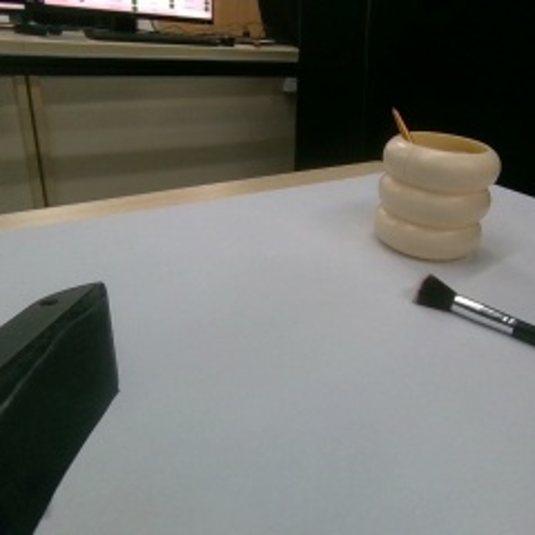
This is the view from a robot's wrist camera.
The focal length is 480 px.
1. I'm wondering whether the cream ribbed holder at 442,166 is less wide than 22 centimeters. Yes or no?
yes
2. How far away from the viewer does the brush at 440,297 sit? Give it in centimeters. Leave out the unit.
36.1
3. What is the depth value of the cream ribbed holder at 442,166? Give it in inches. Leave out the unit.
15.5
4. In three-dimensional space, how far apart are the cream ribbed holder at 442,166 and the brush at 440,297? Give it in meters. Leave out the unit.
0.111
